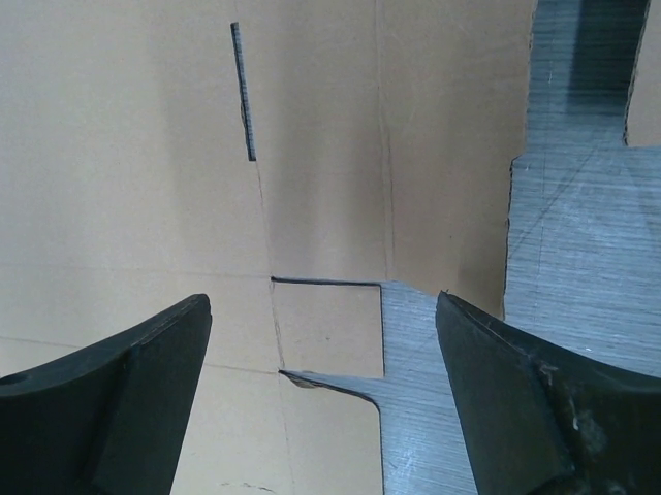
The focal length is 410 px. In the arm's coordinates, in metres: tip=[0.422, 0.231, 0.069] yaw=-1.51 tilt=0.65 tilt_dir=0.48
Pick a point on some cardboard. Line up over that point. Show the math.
Cardboard: at (643, 112)
Where the gripper would land: (353, 259)
Offset right in the image ≈ 0.107 m
Offset up in the image ≈ 0.067 m
Image right, in the arm's axes = (cos(yaw), sin(yaw)) = (cos(-1.51), sin(-1.51)) = (0.061, -0.998)
Image up, in the arm's axes = (-sin(yaw), cos(yaw)) = (0.998, 0.061)
Move = offset right × image right + offset up × image up = 0.107 × (0.061, -0.998) + 0.067 × (0.998, 0.061) = (0.073, -0.103) m
Target = tip + move = (0.422, 0.231) + (0.073, -0.103) = (0.495, 0.128) m
Length of the move = √(0.073² + (-0.103)²) = 0.126 m
Lined up already (within 0.02 m)? 0.126 ≥ 0.02, so no
